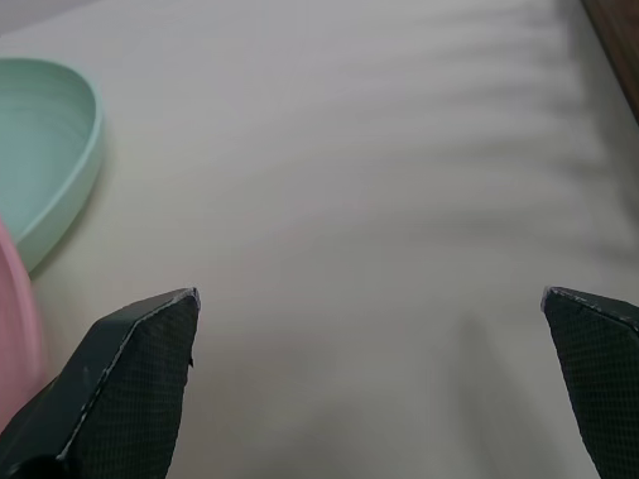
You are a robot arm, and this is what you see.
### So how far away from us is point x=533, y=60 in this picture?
8.6 inches

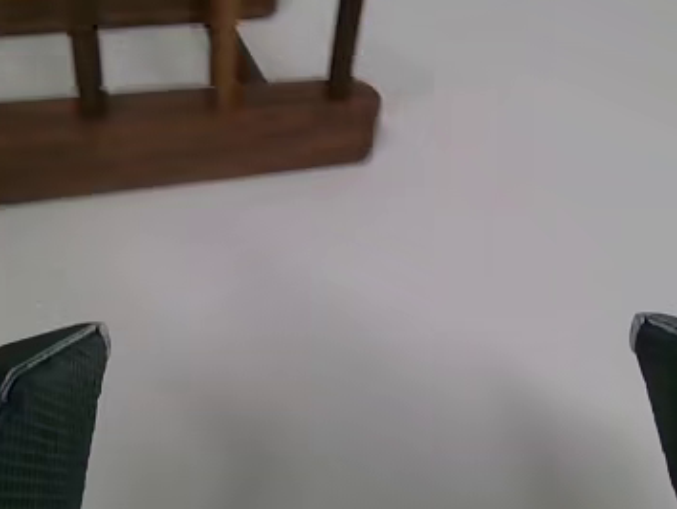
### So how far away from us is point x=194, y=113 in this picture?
8.0 inches

